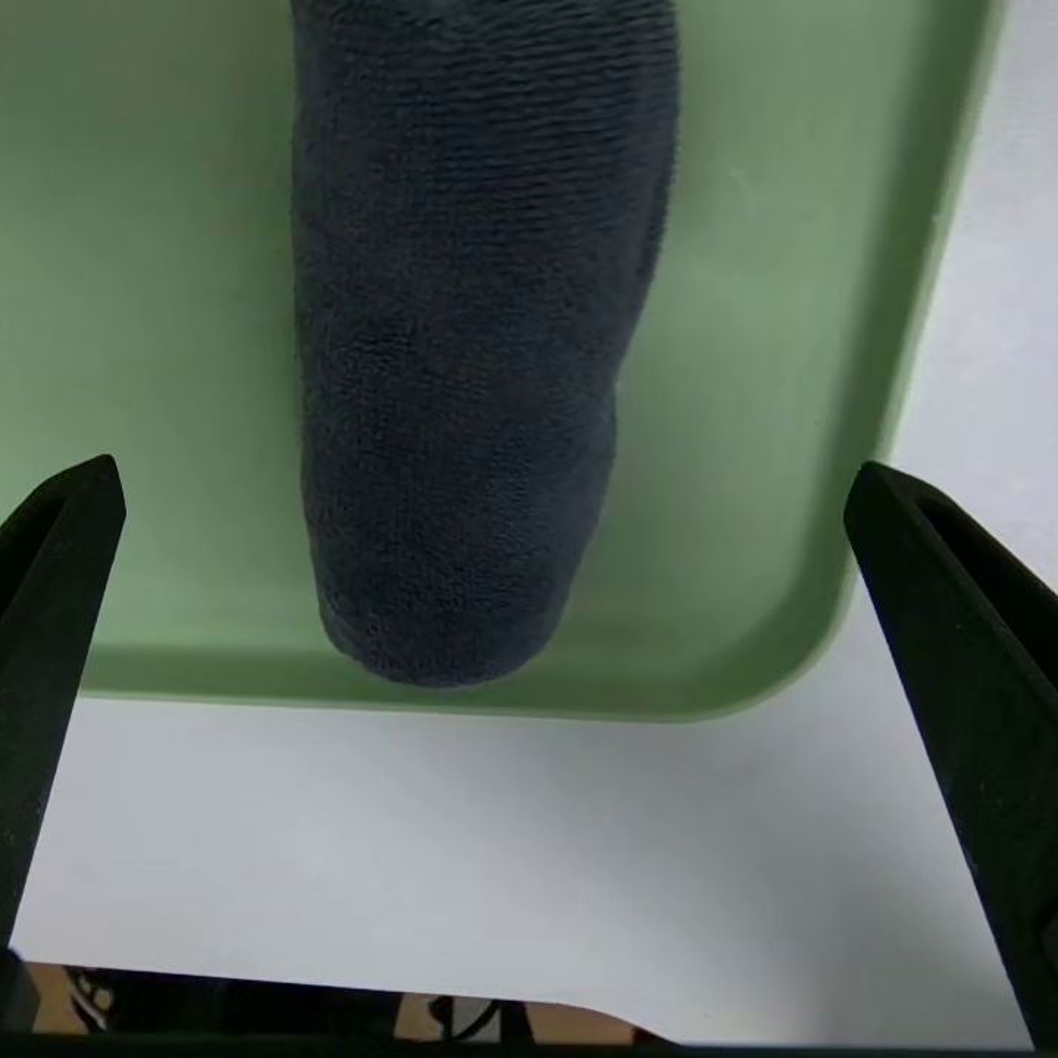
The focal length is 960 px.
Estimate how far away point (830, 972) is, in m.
0.274
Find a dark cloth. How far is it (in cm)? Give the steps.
Location: (479, 338)
Endpoints: (297, 343), (629, 343)
Span in pixels = 629 - 297 = 332 px
Actual span ≈ 5.2 cm
Distance = focal length · actual span / span in pixels = 960 · 5.2 / 332 = 15.0 cm
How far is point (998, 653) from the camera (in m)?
0.085
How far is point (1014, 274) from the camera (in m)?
0.167
